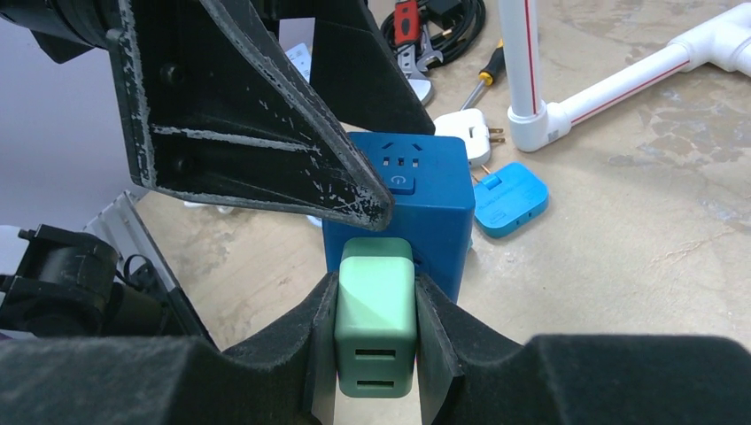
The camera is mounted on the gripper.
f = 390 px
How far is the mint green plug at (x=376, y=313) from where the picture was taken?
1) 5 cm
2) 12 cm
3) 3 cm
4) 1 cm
2) 12 cm
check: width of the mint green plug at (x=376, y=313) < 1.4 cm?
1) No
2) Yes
1) No
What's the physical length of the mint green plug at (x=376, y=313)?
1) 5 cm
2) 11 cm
1) 5 cm
